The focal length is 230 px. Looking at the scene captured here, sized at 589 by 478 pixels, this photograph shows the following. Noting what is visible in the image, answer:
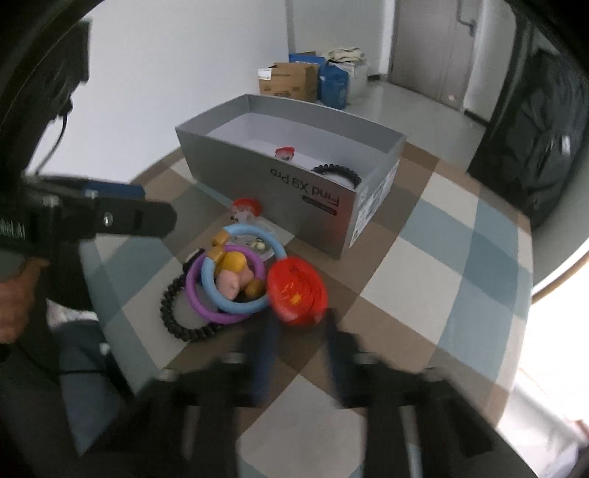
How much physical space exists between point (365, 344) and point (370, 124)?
0.166 metres

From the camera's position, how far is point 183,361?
11.7cm

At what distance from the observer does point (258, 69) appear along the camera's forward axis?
0.817m

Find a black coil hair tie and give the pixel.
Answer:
(336, 170)

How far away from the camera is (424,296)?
0.139 meters

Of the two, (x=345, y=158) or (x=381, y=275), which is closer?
(x=381, y=275)

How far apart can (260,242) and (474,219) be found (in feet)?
0.678

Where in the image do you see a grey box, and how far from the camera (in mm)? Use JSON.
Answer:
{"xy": [257, 162], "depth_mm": 135}

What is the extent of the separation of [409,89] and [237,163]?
251.6 cm

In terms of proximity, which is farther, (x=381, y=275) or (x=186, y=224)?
(x=186, y=224)

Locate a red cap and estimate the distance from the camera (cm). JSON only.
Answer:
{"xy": [246, 209], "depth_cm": 16.7}

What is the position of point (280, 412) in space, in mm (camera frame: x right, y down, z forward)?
(-11, 87, 103)

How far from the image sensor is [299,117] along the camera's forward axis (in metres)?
0.196

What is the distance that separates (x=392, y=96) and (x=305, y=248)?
203.4 cm

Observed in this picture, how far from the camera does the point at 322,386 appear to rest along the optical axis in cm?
11.2

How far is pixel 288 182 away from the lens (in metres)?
0.132

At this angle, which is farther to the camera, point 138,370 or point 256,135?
point 256,135

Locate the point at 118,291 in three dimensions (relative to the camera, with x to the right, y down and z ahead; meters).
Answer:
(-0.151, 0.030, 0.142)

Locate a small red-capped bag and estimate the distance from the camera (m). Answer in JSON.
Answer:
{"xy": [285, 153], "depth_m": 0.200}

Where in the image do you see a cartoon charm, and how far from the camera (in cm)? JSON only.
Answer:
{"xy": [228, 285], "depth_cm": 12.2}

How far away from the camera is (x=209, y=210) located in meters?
0.188

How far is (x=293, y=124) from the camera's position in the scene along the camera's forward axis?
0.674 feet
